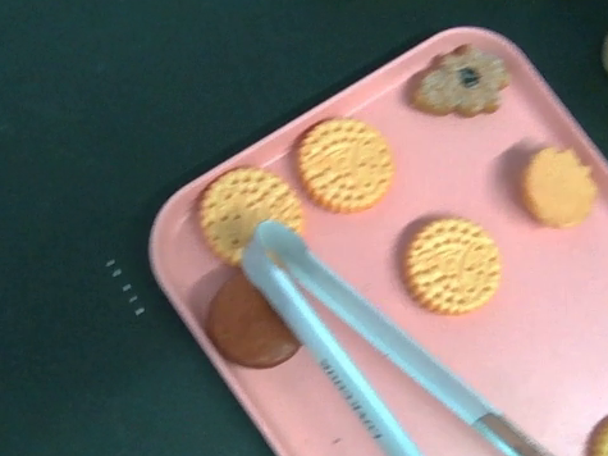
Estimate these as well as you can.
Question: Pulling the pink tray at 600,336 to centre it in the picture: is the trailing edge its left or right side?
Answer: right

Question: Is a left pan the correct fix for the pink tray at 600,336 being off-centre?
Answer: no

